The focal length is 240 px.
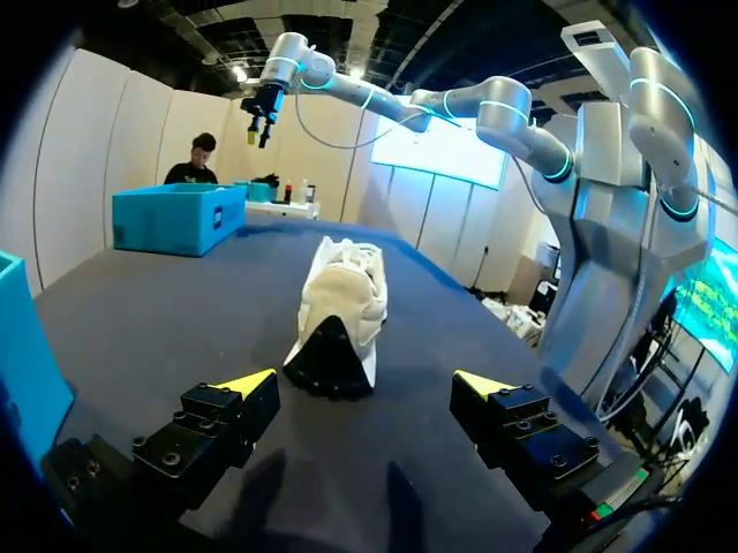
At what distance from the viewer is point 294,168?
2.19 meters

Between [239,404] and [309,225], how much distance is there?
36.89 inches

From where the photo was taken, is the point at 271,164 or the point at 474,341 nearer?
the point at 474,341

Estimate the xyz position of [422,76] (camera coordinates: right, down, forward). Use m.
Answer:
(1.040, -3.852, 3.271)

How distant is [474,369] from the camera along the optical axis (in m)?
0.29

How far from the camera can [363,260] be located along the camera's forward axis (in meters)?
0.25

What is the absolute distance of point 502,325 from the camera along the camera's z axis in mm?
437

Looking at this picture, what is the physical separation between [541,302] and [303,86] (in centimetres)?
265.0

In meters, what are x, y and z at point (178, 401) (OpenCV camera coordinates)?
(-0.168, 0.107, 0.148)

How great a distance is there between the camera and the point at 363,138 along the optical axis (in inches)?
80.27

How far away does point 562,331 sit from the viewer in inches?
21.36

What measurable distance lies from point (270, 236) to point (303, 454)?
0.65m

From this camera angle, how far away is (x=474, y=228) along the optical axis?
7.622 feet

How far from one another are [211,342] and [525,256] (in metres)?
3.30

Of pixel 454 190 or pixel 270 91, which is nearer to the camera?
pixel 270 91

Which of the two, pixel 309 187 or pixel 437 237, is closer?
pixel 309 187

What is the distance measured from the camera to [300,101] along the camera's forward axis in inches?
76.43

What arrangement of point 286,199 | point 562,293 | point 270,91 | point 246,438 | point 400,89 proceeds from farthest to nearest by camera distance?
1. point 400,89
2. point 286,199
3. point 562,293
4. point 270,91
5. point 246,438

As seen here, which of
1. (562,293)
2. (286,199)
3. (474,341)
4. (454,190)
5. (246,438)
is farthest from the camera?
(454,190)

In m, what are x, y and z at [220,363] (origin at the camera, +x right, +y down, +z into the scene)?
(-0.152, 0.085, 0.211)

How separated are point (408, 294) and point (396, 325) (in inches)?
5.34

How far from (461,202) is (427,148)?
784 mm

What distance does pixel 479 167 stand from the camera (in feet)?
4.82
